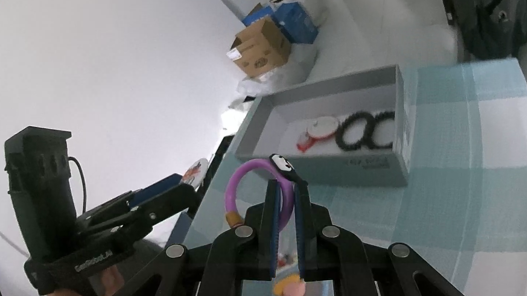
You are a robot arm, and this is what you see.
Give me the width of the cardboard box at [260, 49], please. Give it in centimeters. Roughly 29.5 centimeters.
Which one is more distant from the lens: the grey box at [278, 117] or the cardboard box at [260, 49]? The cardboard box.
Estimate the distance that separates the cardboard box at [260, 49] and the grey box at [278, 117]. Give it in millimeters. Roughly 858 millimeters.
